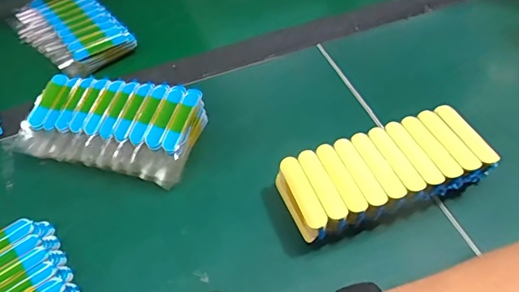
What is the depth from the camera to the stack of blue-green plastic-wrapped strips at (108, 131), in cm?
41.0
